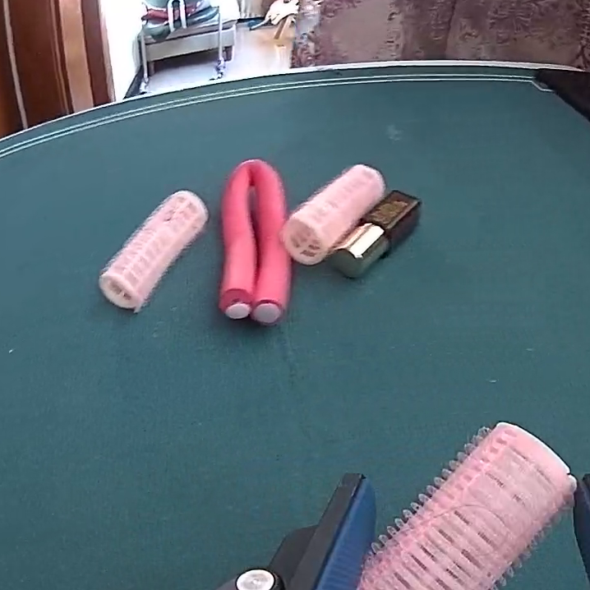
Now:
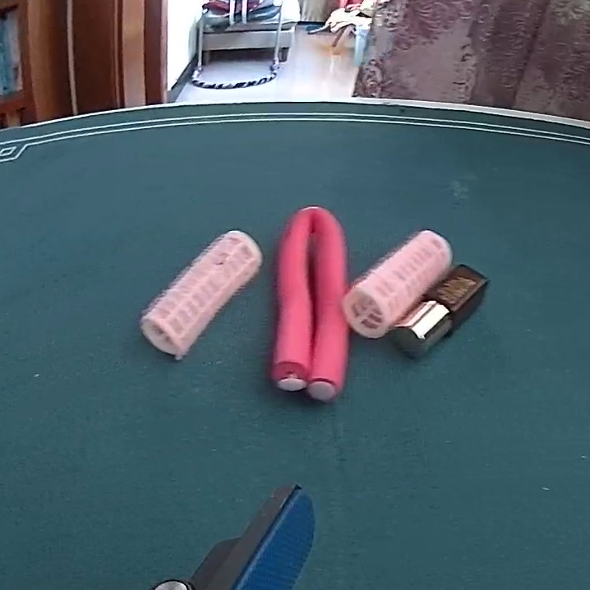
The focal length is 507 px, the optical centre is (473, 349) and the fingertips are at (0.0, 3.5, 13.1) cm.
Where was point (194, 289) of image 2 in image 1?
[146, 245]
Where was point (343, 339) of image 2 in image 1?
[286, 268]
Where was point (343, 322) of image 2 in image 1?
[284, 253]
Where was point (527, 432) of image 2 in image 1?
[471, 332]
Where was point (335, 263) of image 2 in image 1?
[275, 204]
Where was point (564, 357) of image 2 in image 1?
[505, 263]
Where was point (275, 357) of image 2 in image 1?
[222, 289]
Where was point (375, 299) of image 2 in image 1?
[312, 227]
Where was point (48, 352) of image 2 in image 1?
[20, 330]
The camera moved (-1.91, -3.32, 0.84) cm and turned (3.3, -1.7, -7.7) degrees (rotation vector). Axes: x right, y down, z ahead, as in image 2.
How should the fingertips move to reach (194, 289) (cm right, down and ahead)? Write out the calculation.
Same point in image 1: (146, 245)
Lens distortion: too large to triangulate
Depth: about 20.9 cm
Right of the camera: about -13.0 cm
Down from the camera: about -2.8 cm
Offset = (right, down, depth) - fingertips = (-13.0, -2.8, 20.9) - (0.0, 3.5, 13.1) = (-13.0, -6.3, 7.8) cm
Would closing now pinch that exact spot? no
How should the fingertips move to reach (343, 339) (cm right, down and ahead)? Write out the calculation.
Same point in image 1: (286, 268)
Lens distortion: too large to triangulate
Depth: about 22.5 cm
Right of the camera = (x - centre x) * depth / focal length = (343 - 473) * 22.5 / 507 = -5.8 cm
Down from the camera = (y - centre y) * depth / focal length = (339 - 349) * 22.5 / 507 = -0.4 cm
Offset = (right, down, depth) - fingertips = (-5.8, -0.4, 22.5) - (0.0, 3.5, 13.1) = (-5.8, -3.9, 9.4) cm
Would closing now pinch that exact spot? no
